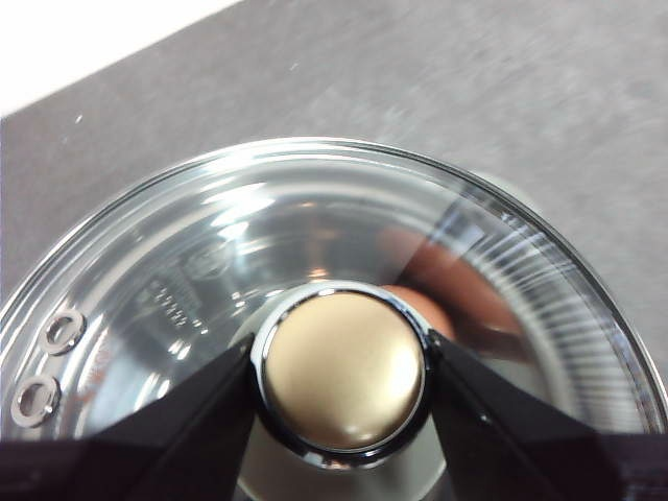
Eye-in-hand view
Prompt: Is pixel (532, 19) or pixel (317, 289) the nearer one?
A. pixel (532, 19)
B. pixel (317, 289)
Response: B

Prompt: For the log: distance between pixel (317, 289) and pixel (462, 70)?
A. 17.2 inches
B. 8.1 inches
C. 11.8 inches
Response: A

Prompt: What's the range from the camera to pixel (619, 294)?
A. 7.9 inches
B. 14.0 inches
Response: B

